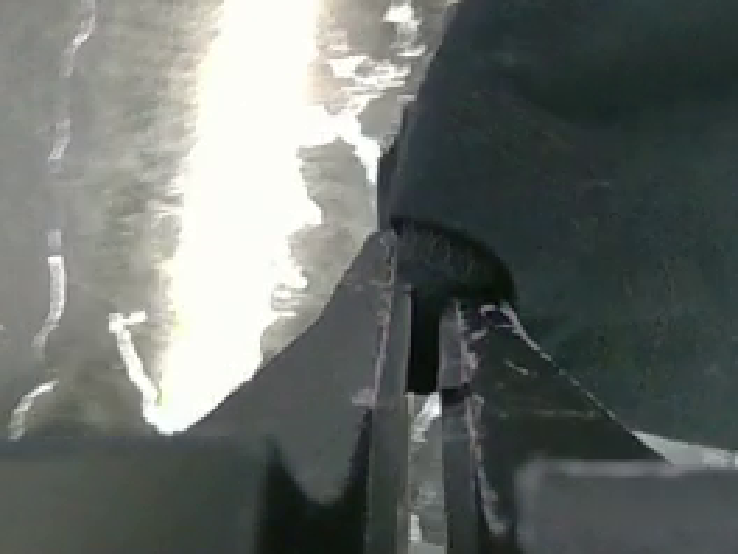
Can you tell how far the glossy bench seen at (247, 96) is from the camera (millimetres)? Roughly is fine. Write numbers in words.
three hundred ninety-three millimetres
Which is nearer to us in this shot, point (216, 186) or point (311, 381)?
point (311, 381)
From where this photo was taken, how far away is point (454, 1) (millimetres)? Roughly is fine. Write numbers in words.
three hundred seventy-three millimetres
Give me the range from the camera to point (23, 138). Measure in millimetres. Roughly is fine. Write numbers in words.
four hundred seven millimetres
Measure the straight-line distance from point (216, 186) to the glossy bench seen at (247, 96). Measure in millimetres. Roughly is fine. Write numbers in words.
thirty-six millimetres
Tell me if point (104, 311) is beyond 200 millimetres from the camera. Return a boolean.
true
